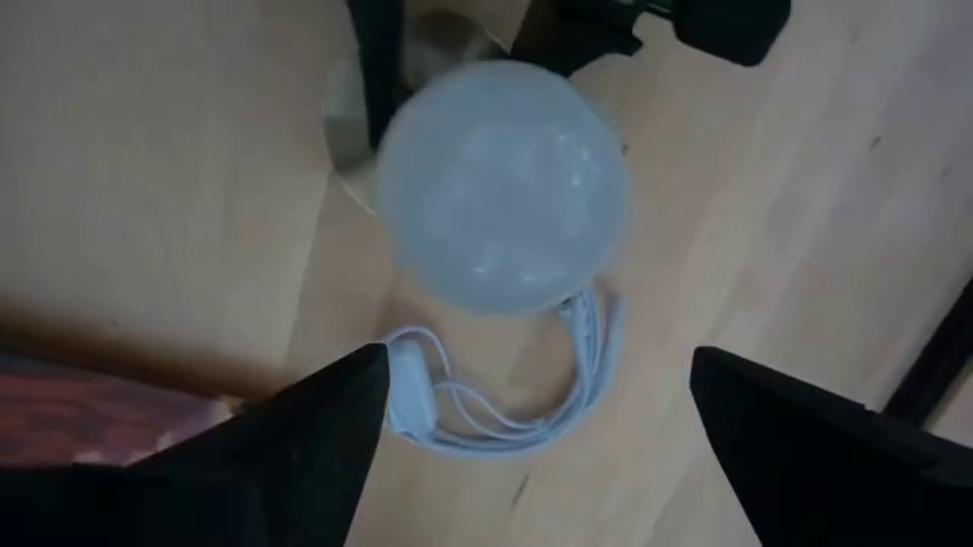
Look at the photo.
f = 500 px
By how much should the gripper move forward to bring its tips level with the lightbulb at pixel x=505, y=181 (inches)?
0.7 in.
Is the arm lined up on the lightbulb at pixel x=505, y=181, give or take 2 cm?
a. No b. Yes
a. No
